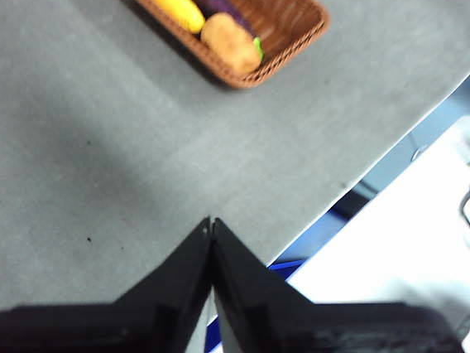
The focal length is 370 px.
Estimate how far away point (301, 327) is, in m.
0.05
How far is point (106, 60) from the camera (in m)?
0.52
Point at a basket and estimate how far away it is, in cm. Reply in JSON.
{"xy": [285, 16], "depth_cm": 55.0}
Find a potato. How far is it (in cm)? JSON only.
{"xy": [224, 36], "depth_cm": 48.8}
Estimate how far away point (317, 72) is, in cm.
55.5
